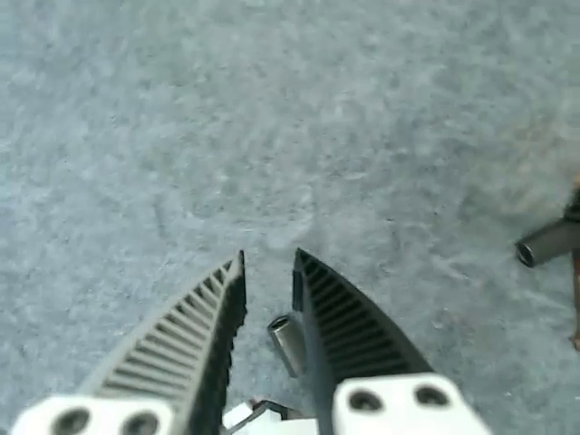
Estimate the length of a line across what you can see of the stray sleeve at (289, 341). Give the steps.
Actual size: about 4.1 cm
Opposite edges: (281, 315), (300, 376)
Size in pixels = sqrt((300 - 281)^2 + (376 - 315)^2) = 64 px
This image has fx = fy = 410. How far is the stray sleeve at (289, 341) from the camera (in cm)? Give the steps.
Depth = focal length * actual size / size in pixels = 410 * 4.1 / 64 = 26.3 cm
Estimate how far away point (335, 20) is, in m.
0.223
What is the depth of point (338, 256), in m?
0.243
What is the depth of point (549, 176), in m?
0.236
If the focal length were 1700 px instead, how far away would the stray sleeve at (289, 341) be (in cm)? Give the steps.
Depth = focal length * actual size / size in pixels = 1700 * 4.1 / 64 = 108.9 cm
